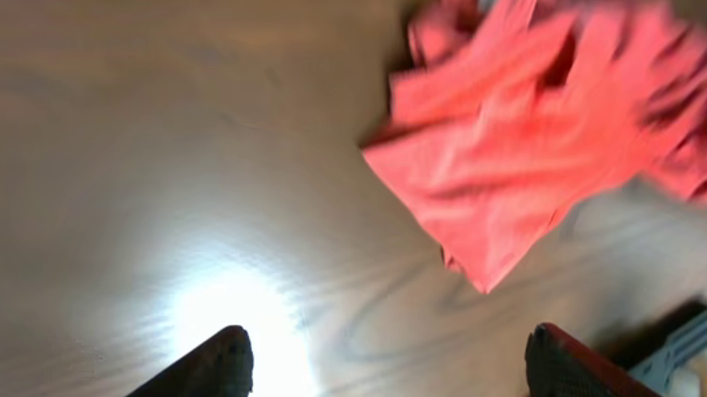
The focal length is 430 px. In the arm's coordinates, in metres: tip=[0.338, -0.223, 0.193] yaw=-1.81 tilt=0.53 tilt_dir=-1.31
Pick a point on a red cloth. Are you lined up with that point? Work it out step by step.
Red cloth: at (578, 97)
Spot straight below the gripper: (243, 188)
Offset right in the image: about 0.252 m
Offset up in the image: about 0.057 m
Image right, in the arm's axes = (cos(yaw), sin(yaw)) = (cos(-1.81), sin(-1.81)) = (-0.237, -0.972)
Image up, in the arm's axes = (-sin(yaw), cos(yaw)) = (0.972, -0.237)
Move = offset right * image right + offset up * image up = 0.252 * (-0.237, -0.972) + 0.057 * (0.972, -0.237) = (-0.004, -0.258) m
Target = tip + move = (0.338, -0.223) + (-0.004, -0.258) = (0.334, -0.481) m
Distance to move = sqrt((-0.004)^2 + (-0.258)^2) = 0.258 m
Lined up (within 0.02 m)? 0.258 >= 0.02, so no
